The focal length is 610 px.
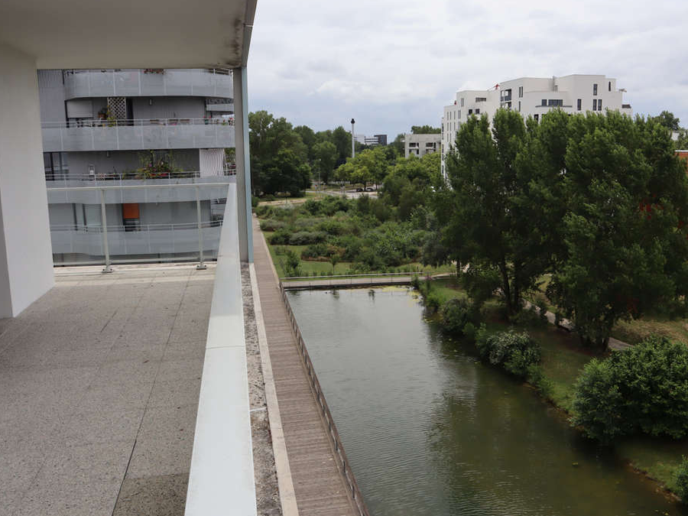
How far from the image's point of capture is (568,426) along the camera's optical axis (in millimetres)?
13056

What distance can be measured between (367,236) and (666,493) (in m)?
23.4

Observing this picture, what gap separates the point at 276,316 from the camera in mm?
17972

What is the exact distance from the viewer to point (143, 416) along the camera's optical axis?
2.94 meters

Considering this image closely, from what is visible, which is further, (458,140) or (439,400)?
(458,140)

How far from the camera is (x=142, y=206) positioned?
884cm

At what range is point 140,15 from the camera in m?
3.82

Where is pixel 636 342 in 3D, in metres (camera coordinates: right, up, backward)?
(8.30, -2.38, -16.80)

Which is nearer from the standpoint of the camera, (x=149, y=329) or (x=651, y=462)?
(x=149, y=329)

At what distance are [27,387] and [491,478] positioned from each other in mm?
9550

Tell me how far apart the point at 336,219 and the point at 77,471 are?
35.8 meters

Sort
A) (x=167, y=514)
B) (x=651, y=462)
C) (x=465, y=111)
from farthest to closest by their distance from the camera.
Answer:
1. (x=465, y=111)
2. (x=651, y=462)
3. (x=167, y=514)

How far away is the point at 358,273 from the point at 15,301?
2228 cm

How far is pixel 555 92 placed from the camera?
41.4 meters

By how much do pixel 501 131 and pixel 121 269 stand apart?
15358 millimetres

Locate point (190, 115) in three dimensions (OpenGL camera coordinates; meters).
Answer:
(-3.74, 3.49, -15.22)

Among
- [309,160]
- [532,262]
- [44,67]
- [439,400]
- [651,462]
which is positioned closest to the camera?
[44,67]

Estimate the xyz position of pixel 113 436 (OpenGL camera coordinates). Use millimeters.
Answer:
(-1006, -781, -2741)

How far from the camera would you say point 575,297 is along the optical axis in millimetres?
15470

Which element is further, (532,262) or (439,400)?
(532,262)

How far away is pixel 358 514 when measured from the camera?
344 inches

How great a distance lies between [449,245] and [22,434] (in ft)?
59.8

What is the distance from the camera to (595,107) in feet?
136
